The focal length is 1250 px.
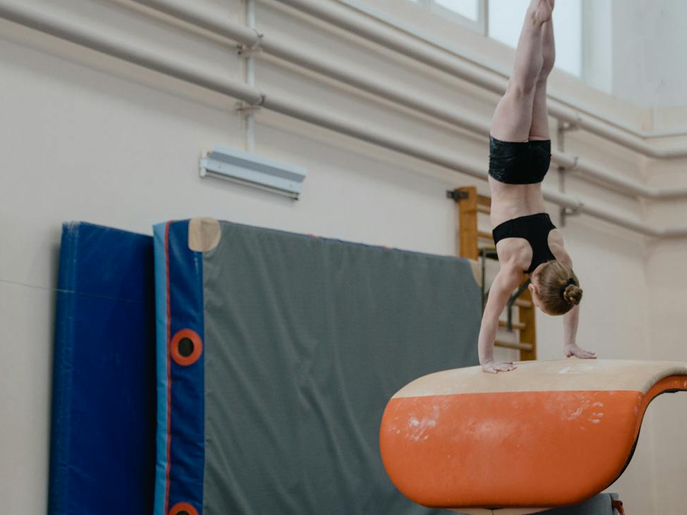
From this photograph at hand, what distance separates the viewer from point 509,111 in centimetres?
410

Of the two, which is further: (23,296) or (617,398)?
(23,296)

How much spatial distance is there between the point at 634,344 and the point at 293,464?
4.32 metres

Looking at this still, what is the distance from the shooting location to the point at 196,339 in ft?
18.5

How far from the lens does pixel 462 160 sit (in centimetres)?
785

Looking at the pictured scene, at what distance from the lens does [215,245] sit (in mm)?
5716

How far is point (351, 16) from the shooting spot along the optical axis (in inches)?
277

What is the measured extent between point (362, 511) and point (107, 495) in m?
1.38

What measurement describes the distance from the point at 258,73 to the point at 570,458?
3584 mm

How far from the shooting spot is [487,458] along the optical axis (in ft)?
12.5

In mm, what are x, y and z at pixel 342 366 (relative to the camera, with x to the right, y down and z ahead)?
(-6, 548, 6285)

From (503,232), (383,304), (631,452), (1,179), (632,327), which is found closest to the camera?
(631,452)

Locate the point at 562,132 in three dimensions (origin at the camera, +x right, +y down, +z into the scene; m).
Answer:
(1.57, -0.90, 8.90)

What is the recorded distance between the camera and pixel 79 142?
5.72m

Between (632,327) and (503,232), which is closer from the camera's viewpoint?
(503,232)

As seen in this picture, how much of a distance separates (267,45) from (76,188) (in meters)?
1.42

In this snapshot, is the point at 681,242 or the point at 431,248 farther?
the point at 681,242

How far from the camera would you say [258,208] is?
21.5ft

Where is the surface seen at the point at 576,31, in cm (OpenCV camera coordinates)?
(181, -176, 964)

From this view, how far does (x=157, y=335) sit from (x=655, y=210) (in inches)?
209

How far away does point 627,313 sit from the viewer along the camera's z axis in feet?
30.9

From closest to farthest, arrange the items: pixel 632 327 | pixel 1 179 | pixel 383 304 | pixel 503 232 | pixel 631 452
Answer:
pixel 631 452, pixel 503 232, pixel 1 179, pixel 383 304, pixel 632 327

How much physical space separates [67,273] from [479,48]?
376 centimetres
